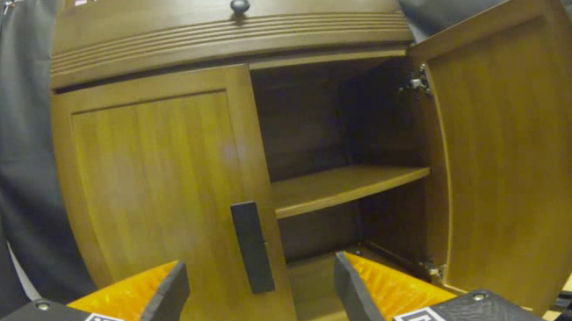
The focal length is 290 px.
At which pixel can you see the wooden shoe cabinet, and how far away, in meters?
[224, 29], 0.350 meters

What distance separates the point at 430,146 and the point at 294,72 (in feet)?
0.882

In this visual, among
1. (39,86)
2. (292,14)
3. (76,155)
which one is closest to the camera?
(76,155)

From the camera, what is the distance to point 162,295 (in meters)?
0.109

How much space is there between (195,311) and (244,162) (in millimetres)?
283

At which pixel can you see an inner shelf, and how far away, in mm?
(351, 188), 442 mm

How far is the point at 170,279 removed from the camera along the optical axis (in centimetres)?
12.6

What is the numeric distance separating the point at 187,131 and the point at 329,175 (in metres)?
0.343

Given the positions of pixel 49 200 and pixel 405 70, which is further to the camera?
pixel 49 200

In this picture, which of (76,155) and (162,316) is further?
(76,155)

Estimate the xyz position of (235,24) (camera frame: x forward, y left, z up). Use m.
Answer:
(0.354, 0.071, 0.222)

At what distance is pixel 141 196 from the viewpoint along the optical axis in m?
0.335

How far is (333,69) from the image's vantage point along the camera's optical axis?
489 mm

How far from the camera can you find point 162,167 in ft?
1.115

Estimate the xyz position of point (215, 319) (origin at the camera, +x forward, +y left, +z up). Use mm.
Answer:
(377, 101, -298)

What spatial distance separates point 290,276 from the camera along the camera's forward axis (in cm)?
69.5

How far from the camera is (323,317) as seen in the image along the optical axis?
0.487m

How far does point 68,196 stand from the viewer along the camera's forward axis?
12.03 inches

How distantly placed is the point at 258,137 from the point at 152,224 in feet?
0.653
